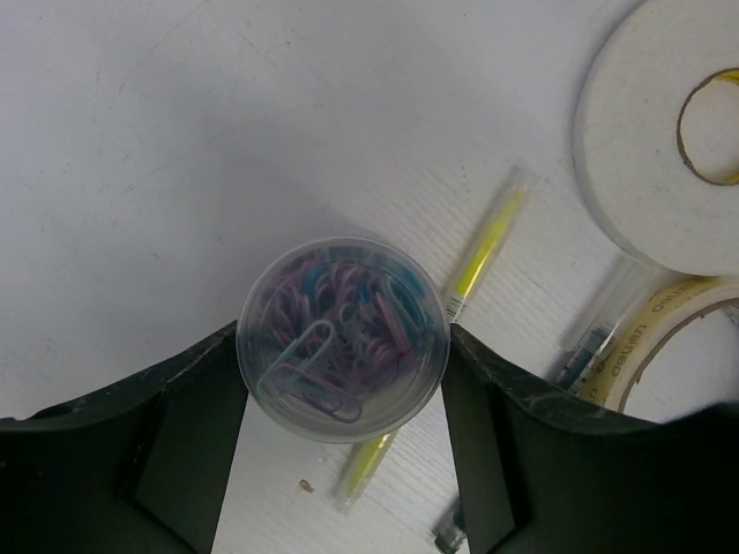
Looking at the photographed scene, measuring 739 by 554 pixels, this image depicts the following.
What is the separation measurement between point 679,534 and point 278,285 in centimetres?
10.3

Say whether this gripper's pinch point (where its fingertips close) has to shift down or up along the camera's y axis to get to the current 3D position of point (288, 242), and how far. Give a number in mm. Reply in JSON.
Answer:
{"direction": "up", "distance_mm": 31}

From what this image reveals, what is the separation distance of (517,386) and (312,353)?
59 millimetres

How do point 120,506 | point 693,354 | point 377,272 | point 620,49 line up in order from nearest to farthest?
point 120,506, point 377,272, point 620,49, point 693,354

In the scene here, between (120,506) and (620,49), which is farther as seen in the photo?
(620,49)

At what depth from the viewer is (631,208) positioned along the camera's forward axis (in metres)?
0.169

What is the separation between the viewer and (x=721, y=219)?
0.171 meters

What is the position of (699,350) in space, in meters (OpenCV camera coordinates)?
(0.138, 0.028, 0.183)

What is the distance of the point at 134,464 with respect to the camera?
7.4 cm

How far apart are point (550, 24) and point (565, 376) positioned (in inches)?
5.25

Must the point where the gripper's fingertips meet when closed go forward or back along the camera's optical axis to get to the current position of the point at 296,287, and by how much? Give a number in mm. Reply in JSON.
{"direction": "back", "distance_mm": 22}

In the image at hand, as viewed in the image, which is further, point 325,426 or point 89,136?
point 89,136

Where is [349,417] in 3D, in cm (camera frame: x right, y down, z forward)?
(-0.3, 3.9, 13.0)

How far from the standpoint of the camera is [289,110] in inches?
6.52

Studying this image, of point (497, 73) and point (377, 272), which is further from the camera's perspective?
point (497, 73)

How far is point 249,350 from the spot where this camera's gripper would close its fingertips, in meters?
0.035

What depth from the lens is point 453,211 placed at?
0.565 ft

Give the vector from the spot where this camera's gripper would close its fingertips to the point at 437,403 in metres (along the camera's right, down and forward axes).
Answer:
(0.036, 0.032, 0.033)

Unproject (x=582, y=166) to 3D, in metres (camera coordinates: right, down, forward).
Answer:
(0.083, -0.043, 0.168)

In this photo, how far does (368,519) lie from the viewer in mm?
189

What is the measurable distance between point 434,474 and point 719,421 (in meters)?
0.165

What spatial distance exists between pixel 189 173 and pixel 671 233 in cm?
18.3

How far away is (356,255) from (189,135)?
86mm

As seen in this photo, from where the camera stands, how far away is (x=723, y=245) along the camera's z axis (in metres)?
0.172

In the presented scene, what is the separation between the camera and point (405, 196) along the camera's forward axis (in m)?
0.171

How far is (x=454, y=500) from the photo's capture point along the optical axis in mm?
189

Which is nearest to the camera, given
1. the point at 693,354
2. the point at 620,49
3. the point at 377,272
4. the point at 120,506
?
the point at 120,506
